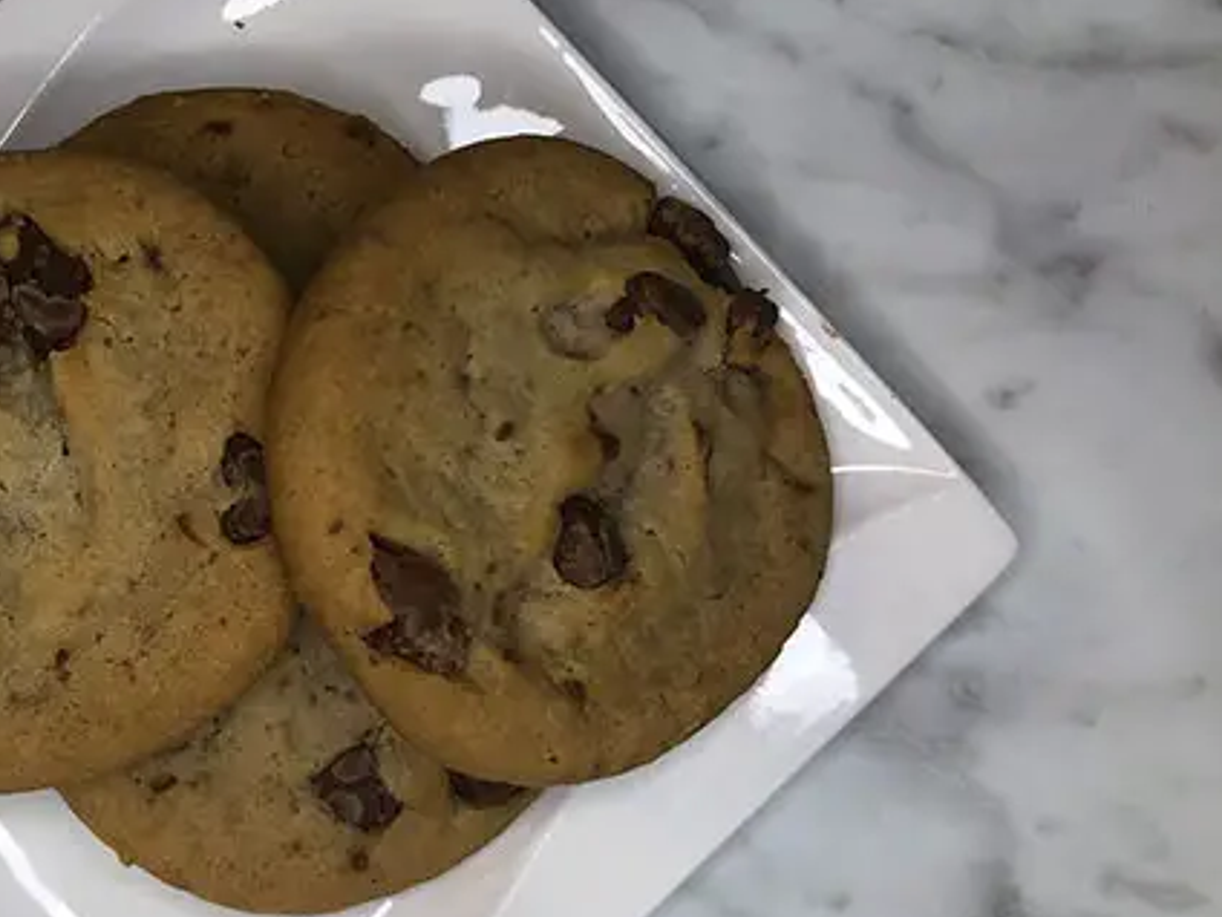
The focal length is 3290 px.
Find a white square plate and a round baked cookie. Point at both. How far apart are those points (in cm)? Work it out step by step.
White square plate: at (24, 889), depth ≈ 47.4 cm
Round baked cookie: at (543, 468), depth ≈ 43.7 cm
Offset across the image ≈ 9.4 cm
Depth offset = 47.4 - 43.7 = 3.7 cm
Straight-line distance = √(offset across the image² + depth offset²) = √(9.4² + 3.7²) = 10.1 cm
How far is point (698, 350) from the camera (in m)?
0.448
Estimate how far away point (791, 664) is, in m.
0.471
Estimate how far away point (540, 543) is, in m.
0.437
